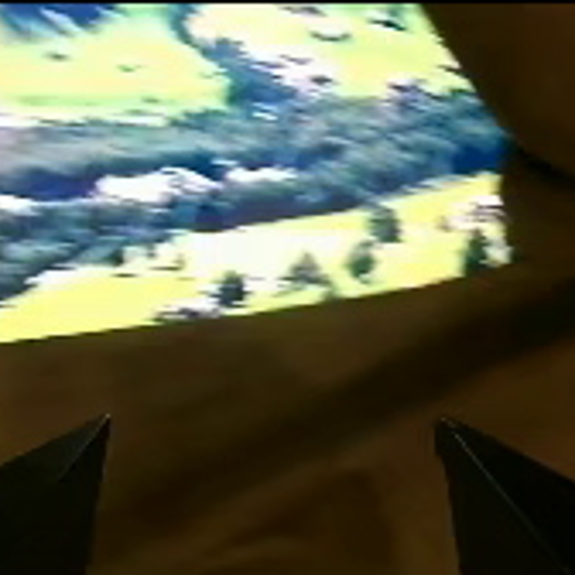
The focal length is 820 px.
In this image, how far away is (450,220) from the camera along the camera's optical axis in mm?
361

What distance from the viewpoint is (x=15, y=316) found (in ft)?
1.141

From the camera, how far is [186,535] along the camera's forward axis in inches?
12.71

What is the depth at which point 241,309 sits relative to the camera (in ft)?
1.169

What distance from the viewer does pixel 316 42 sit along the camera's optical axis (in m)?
0.348

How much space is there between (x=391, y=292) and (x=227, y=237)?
7.5 cm

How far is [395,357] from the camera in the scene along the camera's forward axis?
348 millimetres

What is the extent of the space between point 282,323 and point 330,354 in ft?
0.077

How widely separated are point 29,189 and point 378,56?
15.8 centimetres

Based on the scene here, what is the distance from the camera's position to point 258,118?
1.139 ft

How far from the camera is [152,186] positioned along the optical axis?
346mm

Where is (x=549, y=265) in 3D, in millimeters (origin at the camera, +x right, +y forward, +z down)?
(114, 363, -10)

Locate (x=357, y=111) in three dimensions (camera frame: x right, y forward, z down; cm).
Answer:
(3.0, 35.2, -7.5)

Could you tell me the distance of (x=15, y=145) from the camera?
34.1 centimetres

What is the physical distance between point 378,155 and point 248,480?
0.147m

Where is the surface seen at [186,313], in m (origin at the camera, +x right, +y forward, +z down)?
(-0.044, 0.354, 0.011)

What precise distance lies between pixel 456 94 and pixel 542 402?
140 millimetres

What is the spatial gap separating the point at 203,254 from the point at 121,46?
0.304ft
